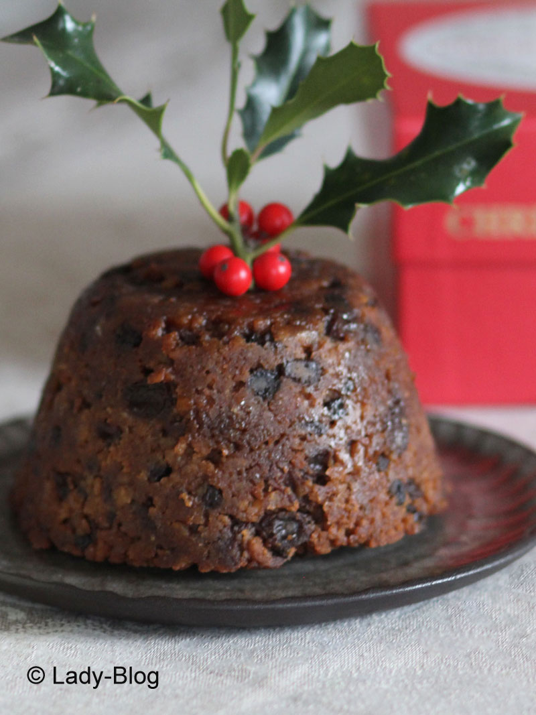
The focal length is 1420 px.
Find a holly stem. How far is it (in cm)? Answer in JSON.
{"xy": [230, 102], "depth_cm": 31.8}
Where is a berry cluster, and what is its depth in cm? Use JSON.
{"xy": [254, 237], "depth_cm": 33.8}
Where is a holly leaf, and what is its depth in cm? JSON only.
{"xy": [418, 165], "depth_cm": 31.3}
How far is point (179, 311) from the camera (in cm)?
31.0
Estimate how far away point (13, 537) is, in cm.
32.1
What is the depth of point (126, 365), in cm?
31.1
